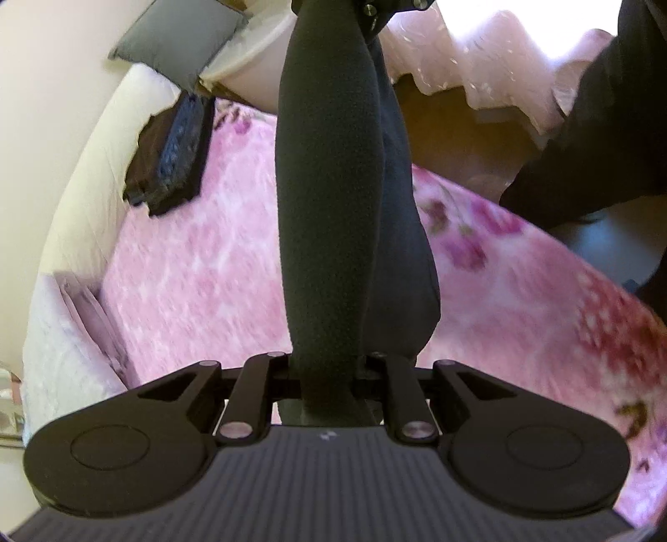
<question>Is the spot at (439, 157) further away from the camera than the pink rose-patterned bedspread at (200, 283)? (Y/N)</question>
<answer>Y</answer>
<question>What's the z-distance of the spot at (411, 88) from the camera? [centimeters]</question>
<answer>~107.7 cm</answer>
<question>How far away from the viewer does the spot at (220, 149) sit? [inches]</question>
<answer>~28.9 in</answer>
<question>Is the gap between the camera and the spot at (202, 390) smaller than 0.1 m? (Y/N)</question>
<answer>Y</answer>
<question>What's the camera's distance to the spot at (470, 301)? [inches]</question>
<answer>~15.2 in</answer>
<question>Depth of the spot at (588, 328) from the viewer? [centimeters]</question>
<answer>~29.4 cm</answer>
